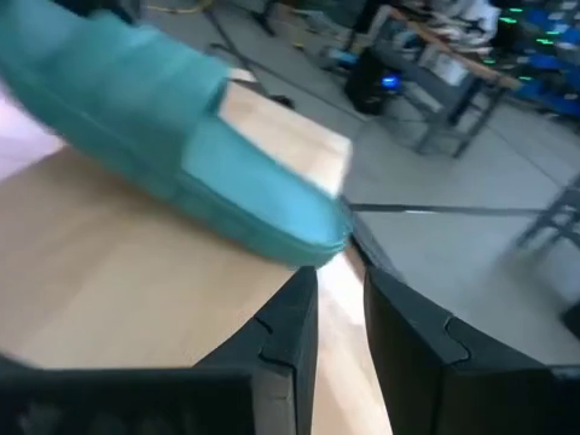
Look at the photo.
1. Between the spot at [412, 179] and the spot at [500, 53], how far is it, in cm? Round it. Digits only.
144
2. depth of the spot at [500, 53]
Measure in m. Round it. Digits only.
3.24
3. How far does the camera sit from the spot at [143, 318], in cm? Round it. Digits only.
20
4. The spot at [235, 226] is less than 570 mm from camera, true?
yes
